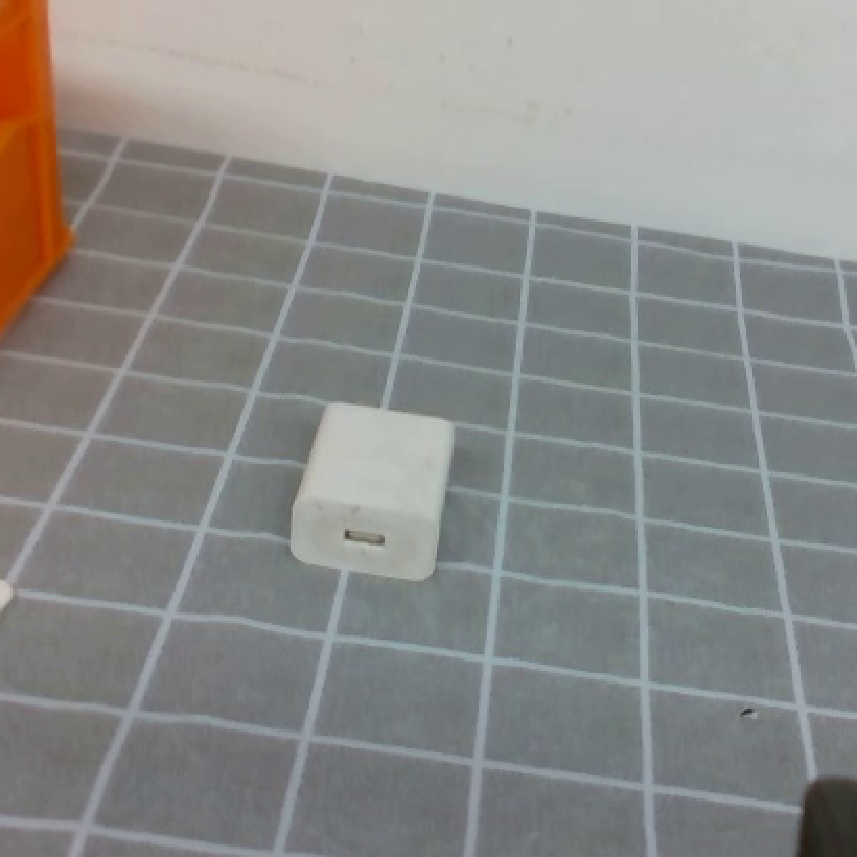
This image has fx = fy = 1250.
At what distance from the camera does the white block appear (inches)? 15.3 in
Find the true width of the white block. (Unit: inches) 1.8 in
